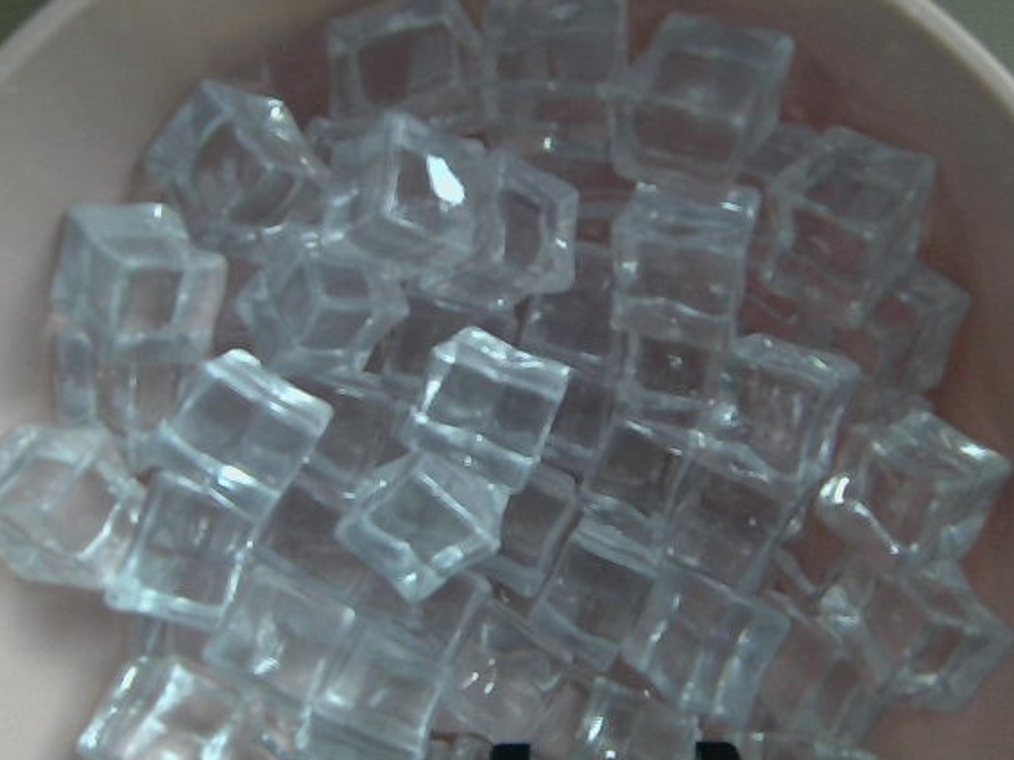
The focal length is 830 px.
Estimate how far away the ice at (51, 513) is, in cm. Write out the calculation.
Actual span: about 2.7 cm
Edges: (43, 581), (63, 430)
Span in pixels = sqrt((63 - 43)^2 + (581 - 430)^2) = 152 px
Depth = focal length * actual span / span in pixels = 830 * 2.7 / 152 = 14.7 cm
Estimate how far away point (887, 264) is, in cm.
14.1
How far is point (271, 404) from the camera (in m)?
0.15
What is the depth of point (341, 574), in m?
0.16
